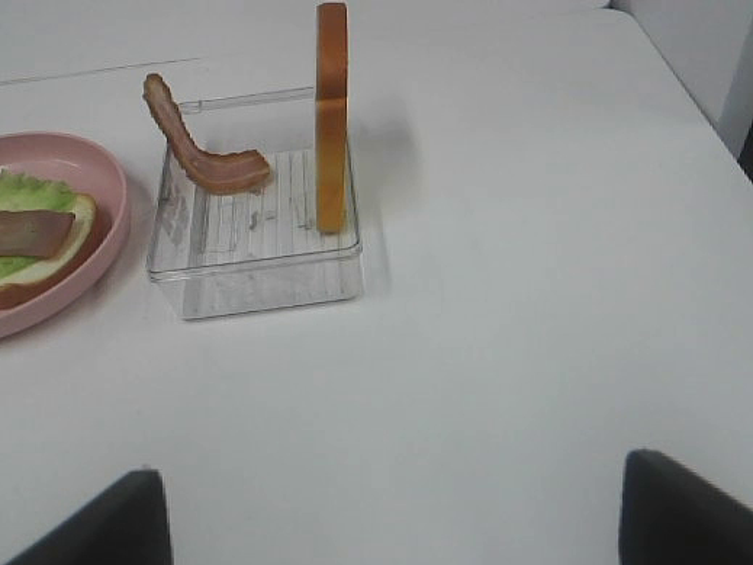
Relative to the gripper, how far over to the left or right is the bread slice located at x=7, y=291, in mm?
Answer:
left: 237
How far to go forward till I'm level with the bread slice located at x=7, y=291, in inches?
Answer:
14.0
